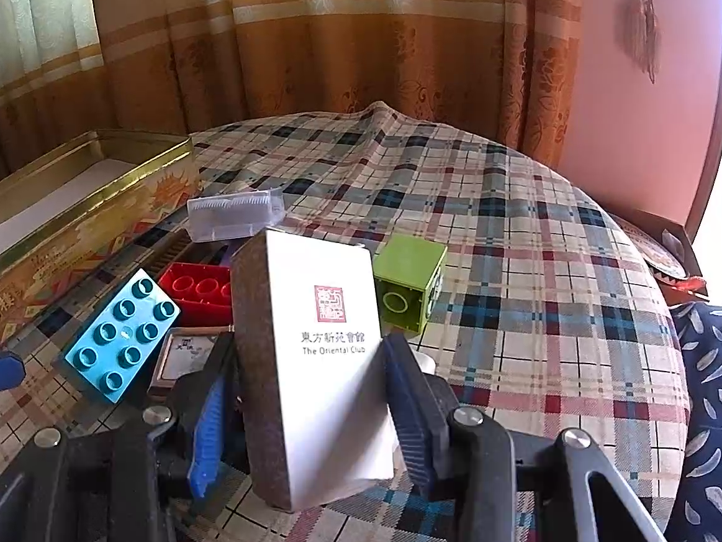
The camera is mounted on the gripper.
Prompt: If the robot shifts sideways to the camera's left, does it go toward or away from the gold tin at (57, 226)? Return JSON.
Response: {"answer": "toward"}

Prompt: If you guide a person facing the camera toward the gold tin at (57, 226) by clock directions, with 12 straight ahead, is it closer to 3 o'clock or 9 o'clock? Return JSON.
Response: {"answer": "3 o'clock"}

